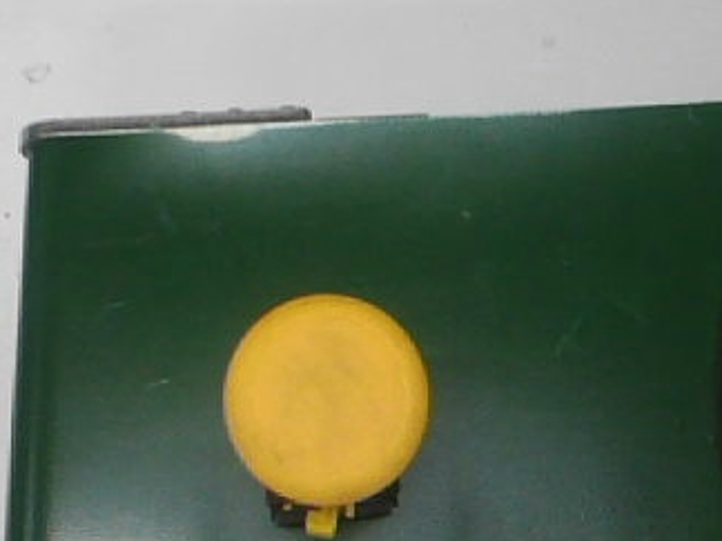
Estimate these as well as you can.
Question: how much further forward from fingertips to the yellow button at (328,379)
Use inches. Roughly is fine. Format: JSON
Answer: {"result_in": 4}

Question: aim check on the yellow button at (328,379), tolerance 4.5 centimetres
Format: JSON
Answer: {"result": false}

